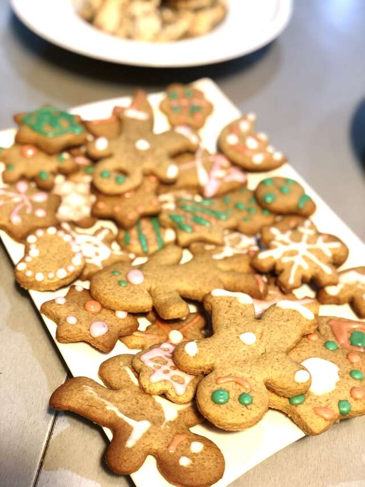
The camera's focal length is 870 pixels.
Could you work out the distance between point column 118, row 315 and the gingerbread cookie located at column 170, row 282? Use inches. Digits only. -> 1.5
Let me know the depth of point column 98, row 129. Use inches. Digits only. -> 23.5
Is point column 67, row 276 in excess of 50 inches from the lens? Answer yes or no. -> No
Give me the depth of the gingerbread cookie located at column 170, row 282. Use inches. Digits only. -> 20.2
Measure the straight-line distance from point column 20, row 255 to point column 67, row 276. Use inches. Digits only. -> 1.5
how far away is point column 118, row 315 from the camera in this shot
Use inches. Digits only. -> 19.7
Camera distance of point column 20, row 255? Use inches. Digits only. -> 21.0
